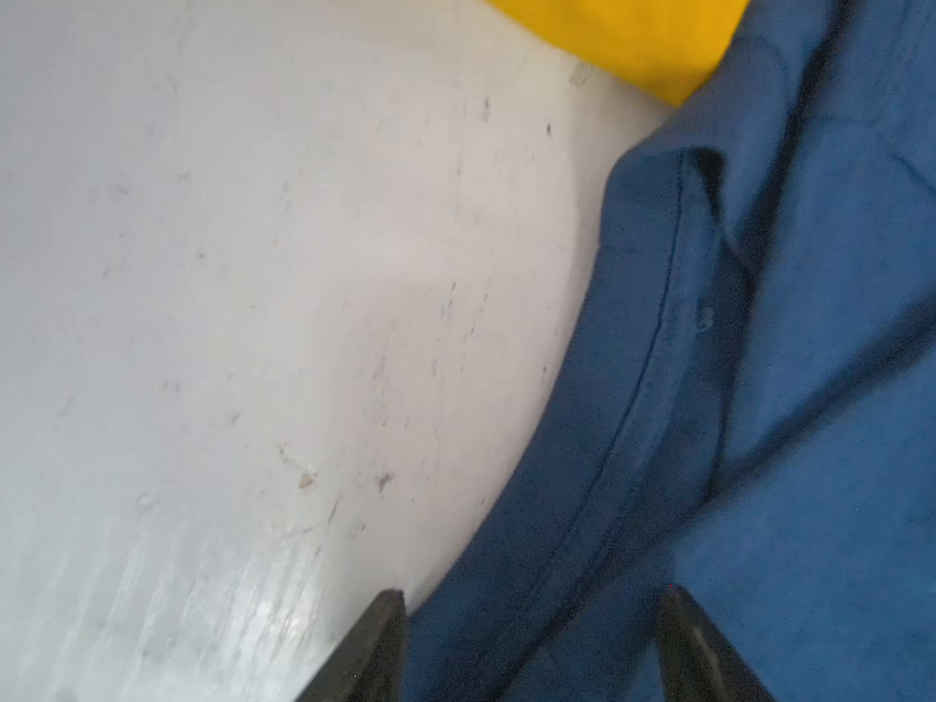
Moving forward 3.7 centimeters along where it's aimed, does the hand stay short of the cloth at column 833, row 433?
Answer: no
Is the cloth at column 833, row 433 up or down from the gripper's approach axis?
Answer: Shift up.
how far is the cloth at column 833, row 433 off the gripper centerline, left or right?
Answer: Just about 3.0 inches to the right.
